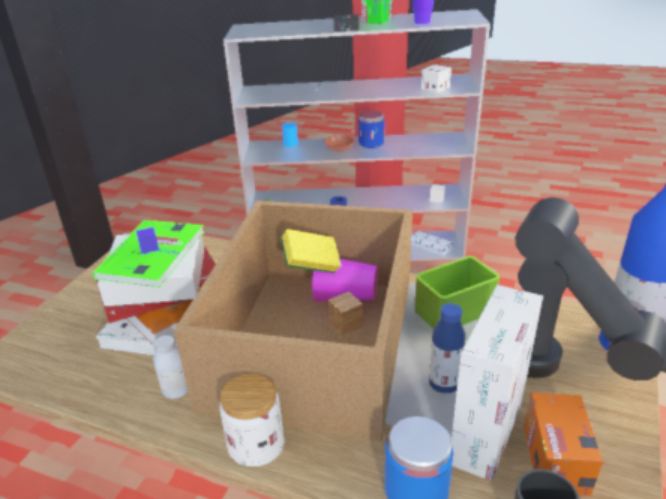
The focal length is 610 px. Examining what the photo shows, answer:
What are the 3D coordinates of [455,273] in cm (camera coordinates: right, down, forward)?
(22.8, 4.6, 115.3)

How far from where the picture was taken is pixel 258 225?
1.16 meters

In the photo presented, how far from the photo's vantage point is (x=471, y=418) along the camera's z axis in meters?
0.78

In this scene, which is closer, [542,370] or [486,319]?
[486,319]

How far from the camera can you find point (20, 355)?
3.506ft

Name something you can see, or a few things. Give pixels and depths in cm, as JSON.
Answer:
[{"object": "block", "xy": [345, 313], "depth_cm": 106.5}, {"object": "box", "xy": [492, 379], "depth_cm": 73.4}, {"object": "bottle", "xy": [659, 249], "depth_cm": 90.8}]

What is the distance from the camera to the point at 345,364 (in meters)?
0.82

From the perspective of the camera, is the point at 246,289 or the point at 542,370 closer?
the point at 542,370

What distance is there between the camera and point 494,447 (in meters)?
0.79

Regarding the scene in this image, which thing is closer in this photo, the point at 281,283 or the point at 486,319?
the point at 486,319

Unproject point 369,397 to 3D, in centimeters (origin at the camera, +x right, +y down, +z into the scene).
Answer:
(5.1, 20.8, 84.2)

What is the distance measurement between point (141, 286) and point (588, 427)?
723 millimetres

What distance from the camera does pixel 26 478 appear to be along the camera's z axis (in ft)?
5.61

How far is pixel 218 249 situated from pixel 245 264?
0.28m

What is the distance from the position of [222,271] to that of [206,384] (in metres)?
0.19

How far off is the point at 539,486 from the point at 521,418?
171 millimetres

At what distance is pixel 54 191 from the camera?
247.2cm

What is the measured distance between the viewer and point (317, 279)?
1.12 m
